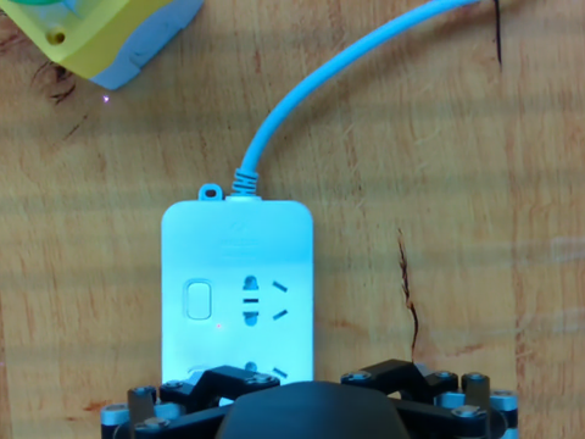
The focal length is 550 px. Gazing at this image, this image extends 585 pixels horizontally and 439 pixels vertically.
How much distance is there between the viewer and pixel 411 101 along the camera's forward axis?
29.3 centimetres

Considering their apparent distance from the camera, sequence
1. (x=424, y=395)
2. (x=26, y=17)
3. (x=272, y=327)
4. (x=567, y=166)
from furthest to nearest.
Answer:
1. (x=567, y=166)
2. (x=272, y=327)
3. (x=26, y=17)
4. (x=424, y=395)

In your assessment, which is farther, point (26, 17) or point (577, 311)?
point (577, 311)

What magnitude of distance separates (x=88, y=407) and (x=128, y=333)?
46 millimetres

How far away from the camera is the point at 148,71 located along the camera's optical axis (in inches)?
11.68

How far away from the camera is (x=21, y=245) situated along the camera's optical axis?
302 mm

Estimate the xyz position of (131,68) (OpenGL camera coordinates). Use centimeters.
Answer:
(-8.2, 7.6, -28.4)

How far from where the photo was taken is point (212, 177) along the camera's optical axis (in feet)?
0.978

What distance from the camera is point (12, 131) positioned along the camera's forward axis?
30.0 centimetres

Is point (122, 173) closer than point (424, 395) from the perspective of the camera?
No

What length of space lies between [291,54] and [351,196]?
82 millimetres

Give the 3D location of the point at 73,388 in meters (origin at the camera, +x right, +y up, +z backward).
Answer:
(-0.118, -0.092, -0.303)

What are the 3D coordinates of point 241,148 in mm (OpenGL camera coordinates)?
(-27, 38, -297)

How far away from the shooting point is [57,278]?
0.302 m

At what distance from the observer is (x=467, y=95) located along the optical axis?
292 mm

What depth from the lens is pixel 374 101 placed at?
0.294 meters

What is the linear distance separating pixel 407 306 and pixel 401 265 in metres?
0.023

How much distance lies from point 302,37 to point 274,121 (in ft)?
0.171

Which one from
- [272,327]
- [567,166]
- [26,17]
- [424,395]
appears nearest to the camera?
[424,395]

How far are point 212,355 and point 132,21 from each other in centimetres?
15.7

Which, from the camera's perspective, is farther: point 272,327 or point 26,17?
point 272,327

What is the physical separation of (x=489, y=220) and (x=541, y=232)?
1.14 inches

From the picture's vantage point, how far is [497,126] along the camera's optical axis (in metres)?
0.292
